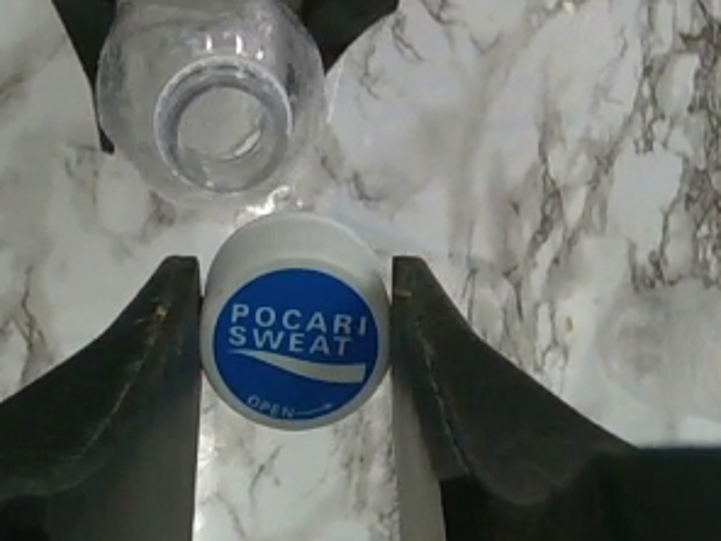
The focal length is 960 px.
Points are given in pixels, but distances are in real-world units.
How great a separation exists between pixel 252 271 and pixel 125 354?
0.099 ft

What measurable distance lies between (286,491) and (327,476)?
0.070 feet

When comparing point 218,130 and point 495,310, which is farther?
point 495,310

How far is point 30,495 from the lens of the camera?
0.07m

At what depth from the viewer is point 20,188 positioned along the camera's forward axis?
0.44 metres

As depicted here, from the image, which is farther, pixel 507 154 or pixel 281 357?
pixel 507 154

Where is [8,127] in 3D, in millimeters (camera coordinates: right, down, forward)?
(-165, -67, 440)

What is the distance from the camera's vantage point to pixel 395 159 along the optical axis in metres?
0.49

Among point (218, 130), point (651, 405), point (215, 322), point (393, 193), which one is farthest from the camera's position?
point (651, 405)

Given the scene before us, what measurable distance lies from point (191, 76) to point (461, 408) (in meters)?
0.14

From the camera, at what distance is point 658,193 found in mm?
528

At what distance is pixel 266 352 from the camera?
137mm

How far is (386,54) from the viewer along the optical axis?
489mm

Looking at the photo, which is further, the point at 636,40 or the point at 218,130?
the point at 636,40

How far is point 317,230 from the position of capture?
139 millimetres

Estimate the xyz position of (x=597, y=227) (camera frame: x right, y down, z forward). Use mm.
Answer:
(127, -24, 518)

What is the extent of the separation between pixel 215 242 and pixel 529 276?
16.5 centimetres

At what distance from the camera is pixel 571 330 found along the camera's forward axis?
0.51 meters

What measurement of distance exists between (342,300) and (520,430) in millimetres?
54

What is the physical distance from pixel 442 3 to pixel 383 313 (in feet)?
1.28

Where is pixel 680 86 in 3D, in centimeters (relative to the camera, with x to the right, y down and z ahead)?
(18.0, -10.4, 53.3)

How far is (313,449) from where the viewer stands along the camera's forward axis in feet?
1.56

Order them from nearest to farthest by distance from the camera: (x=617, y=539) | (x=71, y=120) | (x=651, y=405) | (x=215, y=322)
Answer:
(x=617, y=539) < (x=215, y=322) < (x=71, y=120) < (x=651, y=405)
